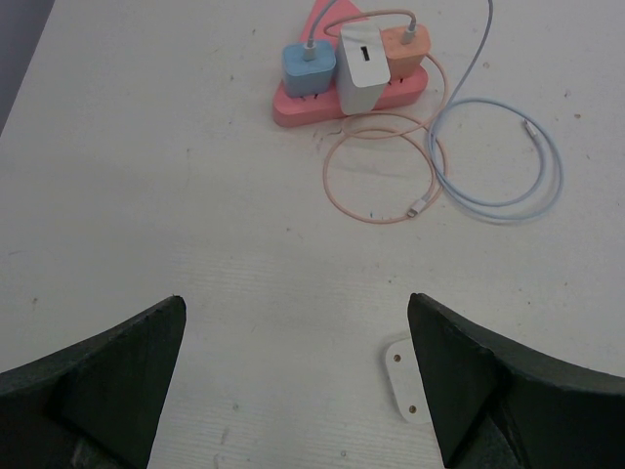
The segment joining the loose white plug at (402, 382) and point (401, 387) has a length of 4 mm.
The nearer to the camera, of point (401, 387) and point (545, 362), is point (545, 362).
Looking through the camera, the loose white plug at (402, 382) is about 298 mm away.
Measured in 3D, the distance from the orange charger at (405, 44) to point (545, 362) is 302 mm.
